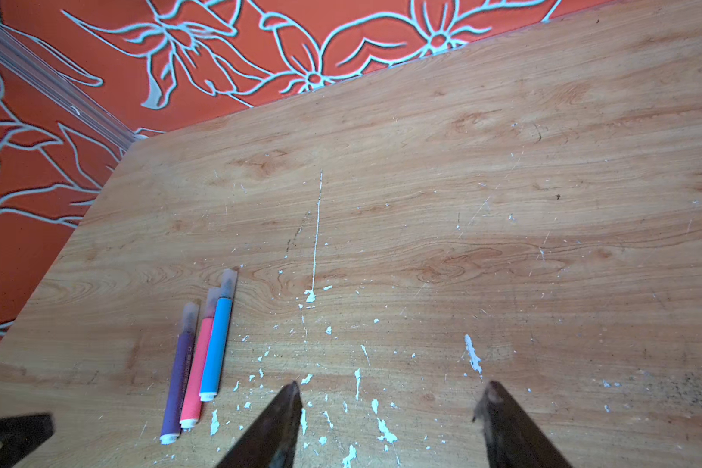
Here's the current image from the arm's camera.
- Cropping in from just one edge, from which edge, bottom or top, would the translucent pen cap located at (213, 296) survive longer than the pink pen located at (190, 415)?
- Bottom
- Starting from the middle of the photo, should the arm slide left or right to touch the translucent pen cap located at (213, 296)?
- Left
